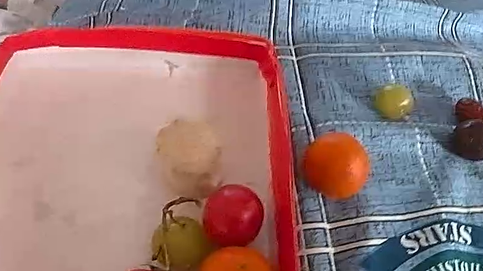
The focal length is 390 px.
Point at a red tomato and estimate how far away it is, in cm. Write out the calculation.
Location: (232, 212)
Edge pixels: (202, 215), (263, 215)
Apparent size = 263 - 202 = 61 px
True size ≈ 2.9 cm
Distance = focal length · true size / apparent size = 390 · 2.9 / 61 = 18.5 cm
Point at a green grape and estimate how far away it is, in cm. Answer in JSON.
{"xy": [391, 99], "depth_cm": 25.4}
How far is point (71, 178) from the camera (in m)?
0.201
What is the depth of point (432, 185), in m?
0.237
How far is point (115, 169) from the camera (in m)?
0.210
